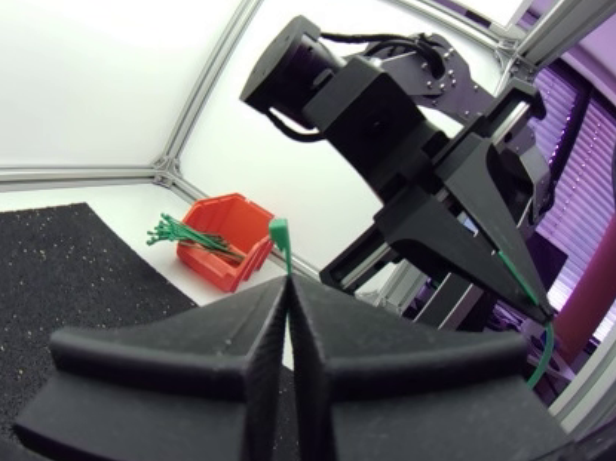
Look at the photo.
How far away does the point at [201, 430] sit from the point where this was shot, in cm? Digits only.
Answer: 3.3
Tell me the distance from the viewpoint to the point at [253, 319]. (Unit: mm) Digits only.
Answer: 64
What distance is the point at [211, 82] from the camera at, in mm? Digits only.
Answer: 846
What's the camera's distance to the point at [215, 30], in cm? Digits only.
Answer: 76.9
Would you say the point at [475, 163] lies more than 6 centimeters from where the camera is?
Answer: Yes
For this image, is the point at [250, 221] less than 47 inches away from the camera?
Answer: Yes
